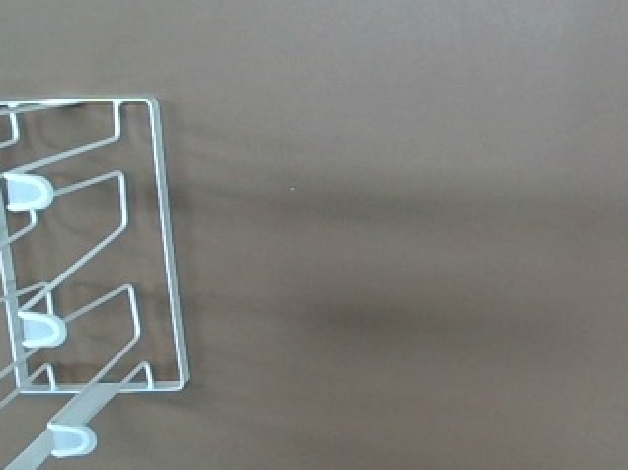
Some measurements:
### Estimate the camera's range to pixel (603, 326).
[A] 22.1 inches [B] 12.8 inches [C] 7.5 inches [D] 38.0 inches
A

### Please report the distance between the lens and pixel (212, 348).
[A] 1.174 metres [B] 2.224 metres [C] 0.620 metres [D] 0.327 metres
C

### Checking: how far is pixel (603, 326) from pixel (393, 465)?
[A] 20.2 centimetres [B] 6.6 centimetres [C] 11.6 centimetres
A

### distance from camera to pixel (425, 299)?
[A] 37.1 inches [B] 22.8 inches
B

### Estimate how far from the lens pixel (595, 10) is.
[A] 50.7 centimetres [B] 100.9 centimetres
A

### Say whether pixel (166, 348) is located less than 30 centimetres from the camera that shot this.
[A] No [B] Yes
A

